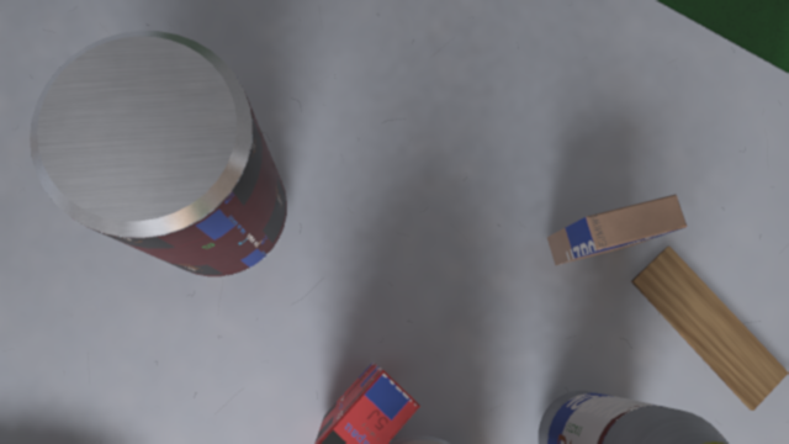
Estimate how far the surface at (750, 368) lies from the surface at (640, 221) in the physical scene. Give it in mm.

110

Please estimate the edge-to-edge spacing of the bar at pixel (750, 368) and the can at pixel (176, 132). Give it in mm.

173

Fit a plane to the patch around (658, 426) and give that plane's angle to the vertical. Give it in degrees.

20

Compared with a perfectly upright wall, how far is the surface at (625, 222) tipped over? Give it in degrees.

90

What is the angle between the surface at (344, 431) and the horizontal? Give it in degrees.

0

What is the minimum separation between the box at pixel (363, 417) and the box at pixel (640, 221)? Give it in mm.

97

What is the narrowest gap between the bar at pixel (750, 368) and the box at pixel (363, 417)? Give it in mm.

127

